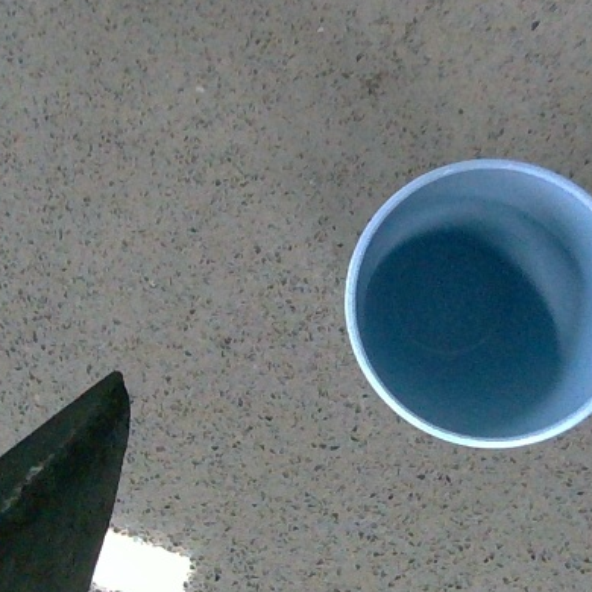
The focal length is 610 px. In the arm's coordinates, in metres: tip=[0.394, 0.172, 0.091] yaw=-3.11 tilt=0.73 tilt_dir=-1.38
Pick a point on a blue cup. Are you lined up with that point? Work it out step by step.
Blue cup: at (494, 290)
Spot straight below the gripper: (377, 394)
Error right in the image ≈ 0.048 m
Error up in the image ≈ 0.044 m
Image right, in the arm's axes = (cos(yaw), sin(yaw)) = (cos(-3.11), sin(-3.11)) = (-1.000, -0.032)
Image up, in the arm's axes = (-sin(yaw), cos(yaw)) = (0.032, -1.000)
Move = error right · image right + error up · image up = 0.048 · (-1.000, -0.032) + 0.044 · (0.032, -1.000) = (-0.047, -0.046) m
Target = tip + move = (0.394, 0.172) + (-0.047, -0.046) = (0.347, 0.126) m
Length of the move = √((-0.047)² + (-0.046)²) = 0.066 m
Lined up (within 0.02 m)? 0.066 ≥ 0.02, so no
